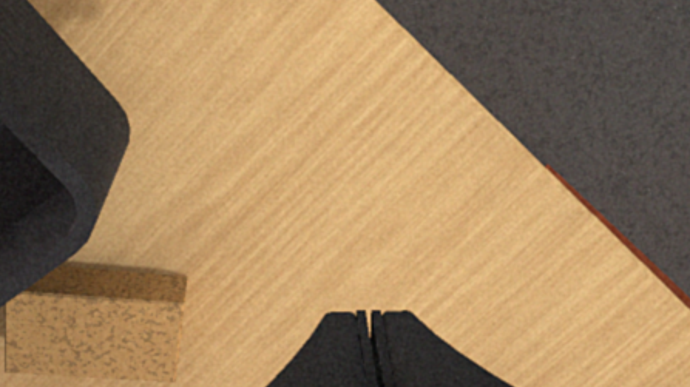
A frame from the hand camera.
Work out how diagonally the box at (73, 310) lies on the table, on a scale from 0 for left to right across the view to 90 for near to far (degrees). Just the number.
10

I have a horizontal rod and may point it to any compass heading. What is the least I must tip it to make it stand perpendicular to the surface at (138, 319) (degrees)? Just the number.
90

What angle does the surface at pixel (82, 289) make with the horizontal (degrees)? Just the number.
88

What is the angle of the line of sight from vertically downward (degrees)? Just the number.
27

